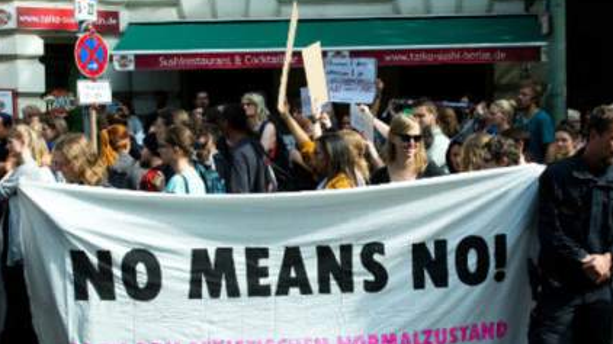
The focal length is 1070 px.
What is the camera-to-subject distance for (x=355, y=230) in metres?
5.97

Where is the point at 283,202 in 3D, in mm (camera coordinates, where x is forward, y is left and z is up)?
(5920, 125, -170)

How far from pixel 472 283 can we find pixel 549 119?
564cm

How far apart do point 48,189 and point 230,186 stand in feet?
8.46

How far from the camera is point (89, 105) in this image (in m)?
9.74

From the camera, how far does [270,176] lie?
28.1ft

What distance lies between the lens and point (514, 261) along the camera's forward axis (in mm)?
6071

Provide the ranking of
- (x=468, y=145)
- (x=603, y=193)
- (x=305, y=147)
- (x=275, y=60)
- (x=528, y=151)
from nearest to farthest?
(x=603, y=193) < (x=468, y=145) < (x=305, y=147) < (x=528, y=151) < (x=275, y=60)

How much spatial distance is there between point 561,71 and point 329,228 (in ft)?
19.9

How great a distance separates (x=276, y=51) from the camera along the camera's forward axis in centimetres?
1515

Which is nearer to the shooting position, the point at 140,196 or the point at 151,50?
the point at 140,196

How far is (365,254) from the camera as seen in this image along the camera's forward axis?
598cm

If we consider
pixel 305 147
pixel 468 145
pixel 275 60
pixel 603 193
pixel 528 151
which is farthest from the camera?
pixel 275 60

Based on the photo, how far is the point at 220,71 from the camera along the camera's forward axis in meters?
17.2

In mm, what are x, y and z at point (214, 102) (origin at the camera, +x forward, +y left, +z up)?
(17291, 1487, 1119)

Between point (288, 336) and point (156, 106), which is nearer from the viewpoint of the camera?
point (288, 336)

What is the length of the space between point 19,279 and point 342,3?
9864 millimetres

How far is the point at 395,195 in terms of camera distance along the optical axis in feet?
19.7

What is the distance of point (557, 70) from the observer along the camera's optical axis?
11.3 m

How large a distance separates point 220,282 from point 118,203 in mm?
712

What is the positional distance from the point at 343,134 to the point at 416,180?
0.81 metres

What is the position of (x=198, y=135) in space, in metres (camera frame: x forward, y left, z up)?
(7.97, 0.81, 0.27)

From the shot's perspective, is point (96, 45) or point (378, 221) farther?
point (96, 45)
